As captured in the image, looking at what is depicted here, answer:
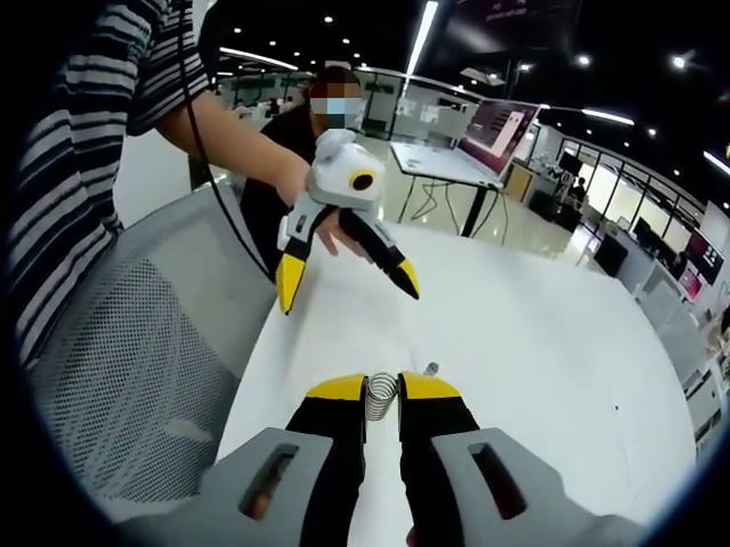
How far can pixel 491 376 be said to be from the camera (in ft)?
0.895

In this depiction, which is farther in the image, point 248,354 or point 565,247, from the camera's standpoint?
point 565,247

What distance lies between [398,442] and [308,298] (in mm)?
226

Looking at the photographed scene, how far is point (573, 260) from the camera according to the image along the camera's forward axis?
265.8 cm

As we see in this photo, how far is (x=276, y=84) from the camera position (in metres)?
3.934

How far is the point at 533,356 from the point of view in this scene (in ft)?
1.006

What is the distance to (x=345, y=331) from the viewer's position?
30.1 centimetres

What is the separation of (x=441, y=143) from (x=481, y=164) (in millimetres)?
4987

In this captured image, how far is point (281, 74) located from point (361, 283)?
5.980 metres

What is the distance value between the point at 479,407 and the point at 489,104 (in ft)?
2.739

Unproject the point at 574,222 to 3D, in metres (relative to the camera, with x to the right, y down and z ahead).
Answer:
(4.068, -0.982, 3.630)

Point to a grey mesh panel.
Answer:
(147, 376)

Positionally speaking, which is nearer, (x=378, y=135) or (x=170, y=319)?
(x=170, y=319)

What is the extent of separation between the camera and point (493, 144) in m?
0.549

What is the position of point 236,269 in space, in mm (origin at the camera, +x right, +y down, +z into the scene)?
(-172, -2, 267)

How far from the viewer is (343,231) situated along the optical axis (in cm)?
30.5

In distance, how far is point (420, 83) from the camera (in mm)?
4123

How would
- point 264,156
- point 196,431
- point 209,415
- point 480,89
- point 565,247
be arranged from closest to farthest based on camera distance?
point 196,431 → point 209,415 → point 264,156 → point 565,247 → point 480,89
